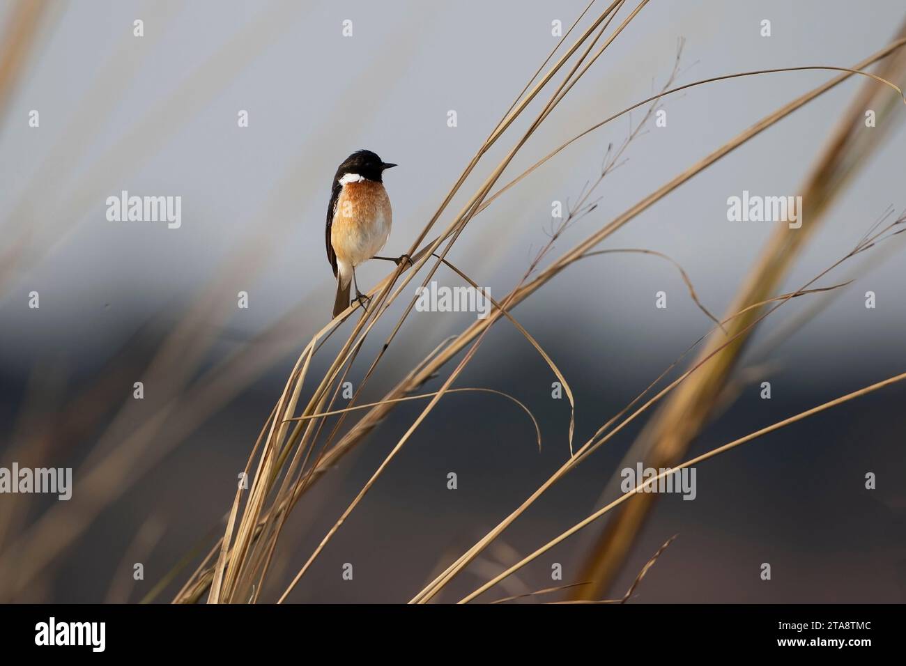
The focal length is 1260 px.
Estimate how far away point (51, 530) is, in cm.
61.0
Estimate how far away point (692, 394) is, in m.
0.572
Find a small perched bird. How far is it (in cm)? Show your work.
Location: (357, 221)
Opposite edges: (341, 312), (366, 150)
Size in the image = √((366 - 341)² + (312 - 150)²) = 164 px
True size ≈ 12.0 cm
Depth = focal length × true size / size in the image = 1260 × 12.0 / 164 = 92.2 cm
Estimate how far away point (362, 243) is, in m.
0.915
